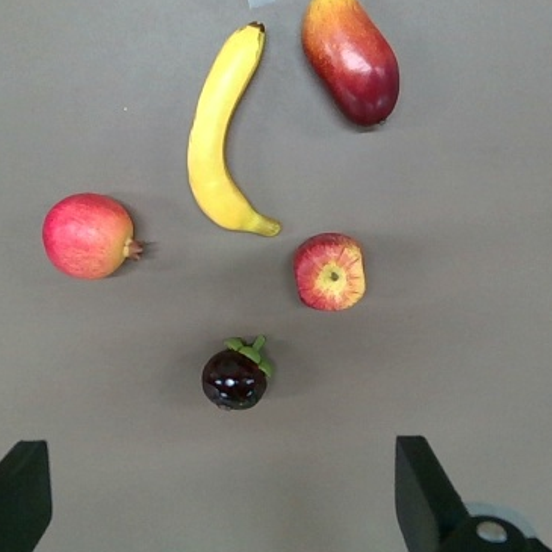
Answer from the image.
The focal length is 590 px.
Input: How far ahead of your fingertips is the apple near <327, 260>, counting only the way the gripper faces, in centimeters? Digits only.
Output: 34.4
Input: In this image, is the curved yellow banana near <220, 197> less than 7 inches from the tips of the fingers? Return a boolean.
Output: False
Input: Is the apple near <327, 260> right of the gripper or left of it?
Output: right
